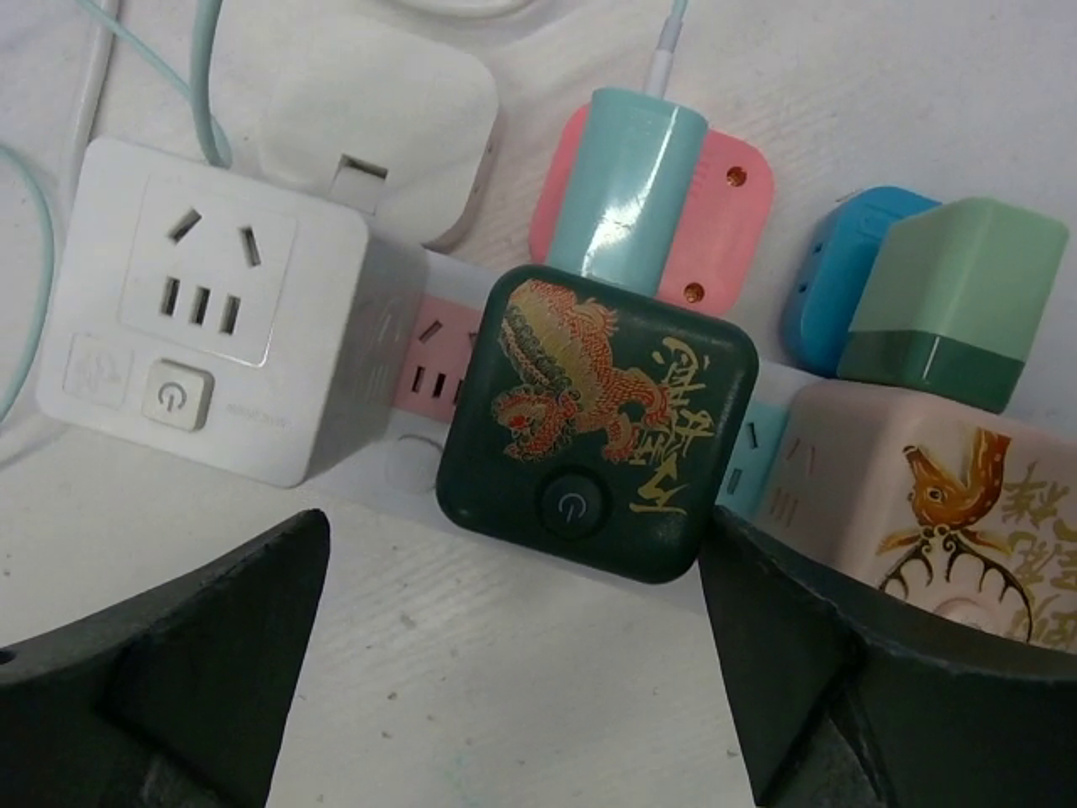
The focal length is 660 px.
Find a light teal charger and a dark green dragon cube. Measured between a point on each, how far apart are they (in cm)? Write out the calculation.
Light teal charger: at (628, 177), depth ≈ 14.3 cm
Dark green dragon cube: at (598, 419), depth ≈ 13.0 cm
Offset across the image ≈ 5.3 cm
Depth offset = 14.3 - 13.0 = 1.3 cm
Distance = √(offset across the image² + depth offset²) = √(5.3² + 1.3²) = 5.5 cm
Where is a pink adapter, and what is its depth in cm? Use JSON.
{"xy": [727, 184], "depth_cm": 19.1}
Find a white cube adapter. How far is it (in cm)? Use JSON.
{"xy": [202, 310], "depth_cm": 12.9}
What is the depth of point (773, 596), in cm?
10.1
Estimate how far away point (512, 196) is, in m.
0.213
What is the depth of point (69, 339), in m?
0.131
